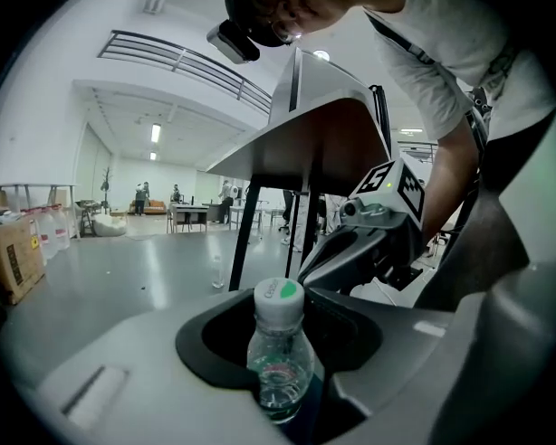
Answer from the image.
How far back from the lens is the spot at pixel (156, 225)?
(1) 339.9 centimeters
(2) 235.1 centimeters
1
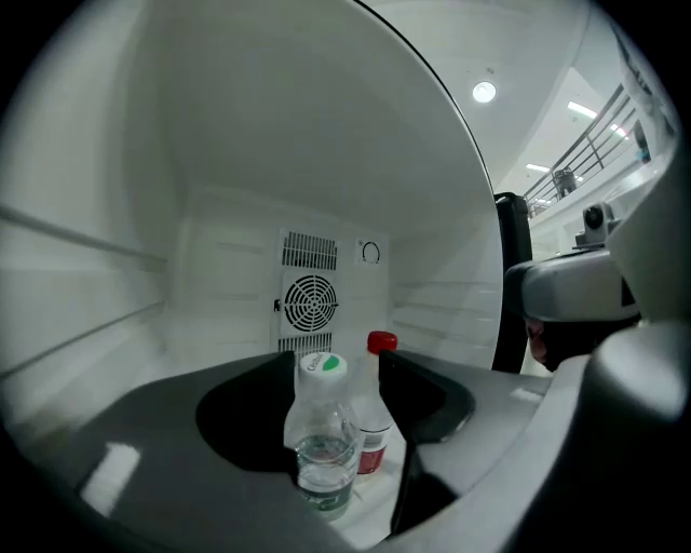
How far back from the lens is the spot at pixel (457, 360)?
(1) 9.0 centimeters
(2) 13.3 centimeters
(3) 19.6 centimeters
3
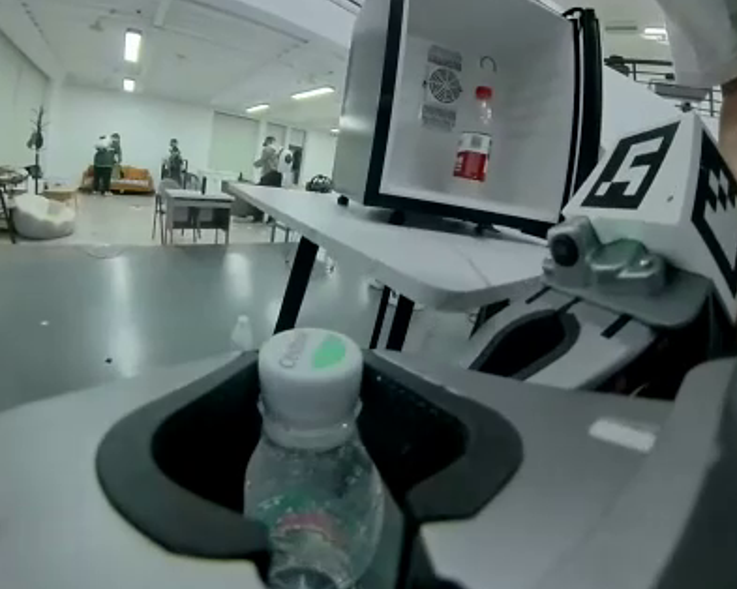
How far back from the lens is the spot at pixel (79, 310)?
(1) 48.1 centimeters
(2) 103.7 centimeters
2
